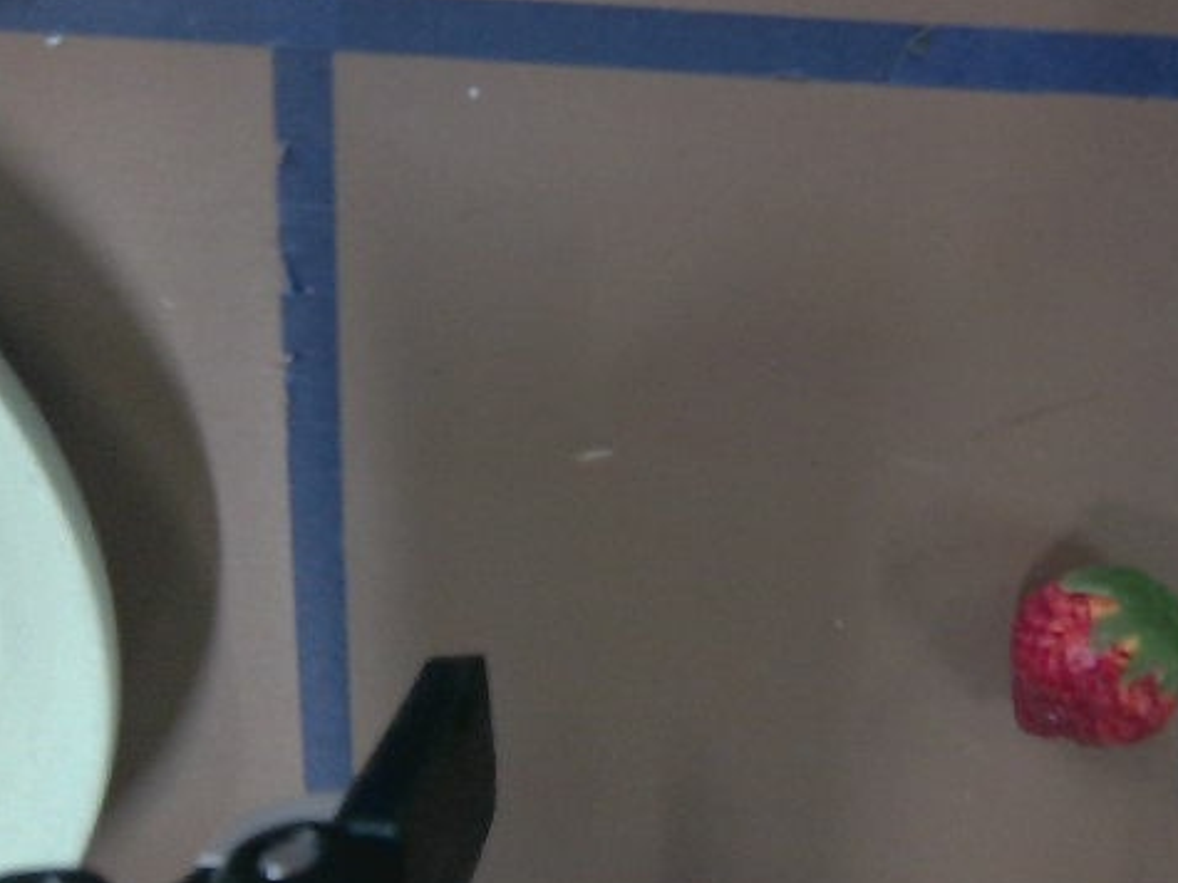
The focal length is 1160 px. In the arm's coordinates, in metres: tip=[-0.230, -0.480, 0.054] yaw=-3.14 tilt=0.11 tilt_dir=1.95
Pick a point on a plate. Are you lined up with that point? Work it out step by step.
Plate: pixel (28, 668)
Where the gripper would land: (807, 510)
Gap right in the picture: about -0.141 m
Gap up in the picture: about -0.022 m
Picture right, in the arm's axes = (cos(yaw), sin(yaw)) = (cos(-3.14), sin(-3.14)) = (-1.000, -0.002)
Picture up, in the arm's axes = (-sin(yaw), cos(yaw)) = (0.002, -1.000)
Move = gap right * picture right + gap up * picture up = -0.141 * (-1.000, -0.002) + (-0.022) * (0.002, -1.000) = (0.141, 0.022) m
Goal = tip + move = (-0.230, -0.480) + (0.141, 0.022) = (-0.089, -0.458) m
Length of the move = sqrt(0.141^2 + 0.022^2) = 0.143 m
Lined up (within 0.02 m)? 0.143 >= 0.02, so no
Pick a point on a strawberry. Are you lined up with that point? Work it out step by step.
Strawberry: pixel (1104, 638)
Where the gripper would land: (807, 510)
Gap right in the picture: about 0.050 m
Gap up in the picture: about -0.016 m
Picture right, in the arm's axes = (cos(yaw), sin(yaw)) = (cos(-3.14), sin(-3.14)) = (-1.000, -0.002)
Picture up, in the arm's axes = (-sin(yaw), cos(yaw)) = (0.002, -1.000)
Move = gap right * picture right + gap up * picture up = 0.050 * (-1.000, -0.002) + (-0.016) * (0.002, -1.000) = (-0.050, 0.016) m
Goal = tip + move = (-0.230, -0.480) + (-0.050, 0.016) = (-0.280, -0.464) m
Length of the move = sqrt((-0.050)^2 + 0.016^2) = 0.052 m
Lined up (within 0.02 m)? 0.052 >= 0.02, so no
